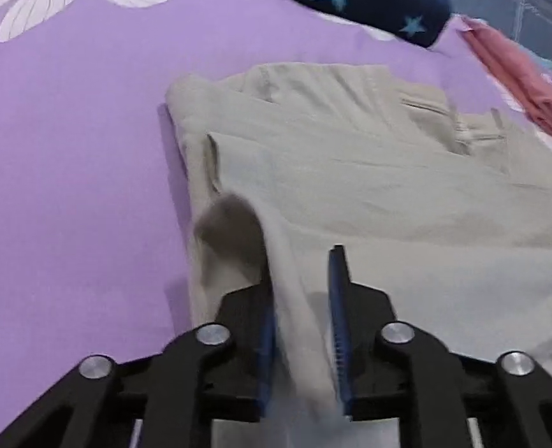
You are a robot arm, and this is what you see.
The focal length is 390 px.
1. Along the viewing direction, how far away is pixel (x=426, y=20) in millimeters? Write numbers in words.
Three hundred sixty millimetres.
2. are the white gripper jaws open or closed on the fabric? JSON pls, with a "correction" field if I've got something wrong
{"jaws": "open, with fabric between them", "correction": "the jaws are black, not white"}
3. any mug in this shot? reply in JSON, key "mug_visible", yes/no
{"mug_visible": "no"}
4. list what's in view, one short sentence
A black gripper, a light grey garment on a purple surface, a dark blue item with stars, and a reddish-pink cloth.
